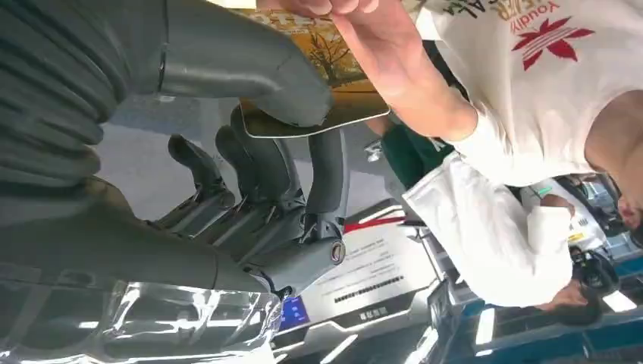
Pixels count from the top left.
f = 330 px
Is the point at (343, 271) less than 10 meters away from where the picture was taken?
Yes
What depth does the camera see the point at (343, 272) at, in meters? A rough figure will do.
6.0 meters
